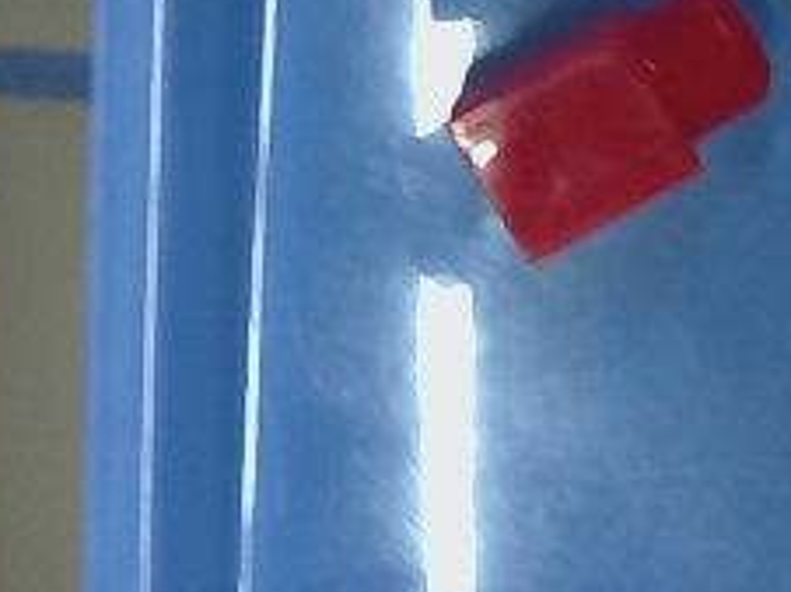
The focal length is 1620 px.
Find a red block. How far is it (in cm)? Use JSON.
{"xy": [575, 131], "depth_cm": 29.2}
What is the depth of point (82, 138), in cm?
32.2
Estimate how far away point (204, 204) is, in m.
0.308
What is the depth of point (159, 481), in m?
0.308
